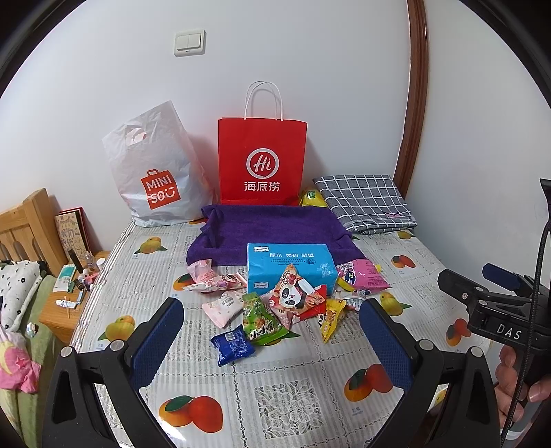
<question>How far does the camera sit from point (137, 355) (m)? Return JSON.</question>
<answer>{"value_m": 0.059}</answer>
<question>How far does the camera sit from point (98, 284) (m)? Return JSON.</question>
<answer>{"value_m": 0.326}</answer>
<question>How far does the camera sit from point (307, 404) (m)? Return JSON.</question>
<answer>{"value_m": 0.207}</answer>
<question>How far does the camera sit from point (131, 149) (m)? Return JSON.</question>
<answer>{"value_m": 0.374}</answer>
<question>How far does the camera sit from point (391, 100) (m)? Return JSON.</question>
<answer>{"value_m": 0.558}</answer>
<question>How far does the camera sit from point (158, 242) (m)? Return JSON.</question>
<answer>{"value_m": 0.463}</answer>
